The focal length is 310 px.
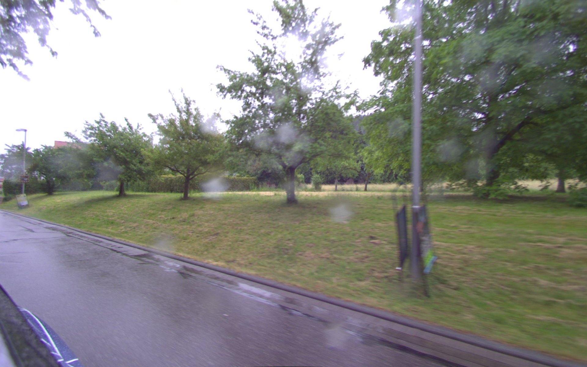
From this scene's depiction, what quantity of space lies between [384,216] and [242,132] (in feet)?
20.2

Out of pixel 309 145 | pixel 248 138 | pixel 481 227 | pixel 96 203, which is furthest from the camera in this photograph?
pixel 96 203

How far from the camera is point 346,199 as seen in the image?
12366 mm

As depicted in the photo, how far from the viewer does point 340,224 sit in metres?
7.75

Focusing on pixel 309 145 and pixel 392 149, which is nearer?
pixel 309 145

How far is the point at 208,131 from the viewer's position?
1457cm

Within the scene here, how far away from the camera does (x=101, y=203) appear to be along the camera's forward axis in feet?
61.3

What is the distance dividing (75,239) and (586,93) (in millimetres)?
16621

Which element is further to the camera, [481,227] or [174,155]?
[174,155]

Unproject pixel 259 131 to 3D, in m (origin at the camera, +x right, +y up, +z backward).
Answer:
(-1.15, 1.90, -11.83)

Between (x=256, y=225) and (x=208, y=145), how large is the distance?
6569mm

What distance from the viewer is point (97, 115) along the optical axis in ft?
66.4

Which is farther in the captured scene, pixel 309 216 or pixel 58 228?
pixel 58 228

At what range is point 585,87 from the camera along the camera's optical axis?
30.7ft

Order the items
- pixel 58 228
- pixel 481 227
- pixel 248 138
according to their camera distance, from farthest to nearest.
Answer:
pixel 58 228 → pixel 248 138 → pixel 481 227

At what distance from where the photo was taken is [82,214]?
53.8ft

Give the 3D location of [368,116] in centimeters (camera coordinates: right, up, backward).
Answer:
(309, 252, -1192)

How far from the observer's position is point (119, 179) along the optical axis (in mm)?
19300

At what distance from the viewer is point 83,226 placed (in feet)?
43.2

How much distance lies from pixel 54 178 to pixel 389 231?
33919 mm

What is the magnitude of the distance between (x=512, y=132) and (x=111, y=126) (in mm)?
23290

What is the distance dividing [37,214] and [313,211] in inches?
783

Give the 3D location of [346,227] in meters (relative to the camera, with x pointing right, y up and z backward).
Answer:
(1.40, -1.07, -7.46)
